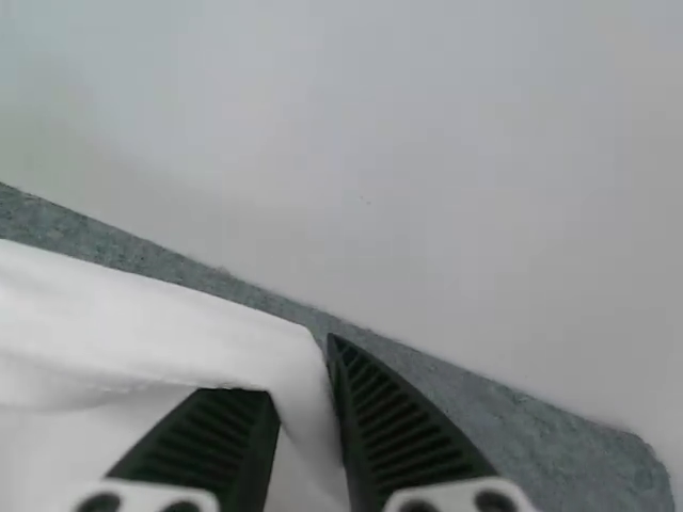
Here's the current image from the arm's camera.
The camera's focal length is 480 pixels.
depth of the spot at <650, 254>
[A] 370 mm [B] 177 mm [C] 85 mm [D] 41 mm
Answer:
[A] 370 mm
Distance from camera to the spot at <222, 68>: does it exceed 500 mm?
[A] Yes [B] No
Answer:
[B] No
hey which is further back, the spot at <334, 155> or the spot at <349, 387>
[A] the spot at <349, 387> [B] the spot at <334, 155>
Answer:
[B] the spot at <334, 155>
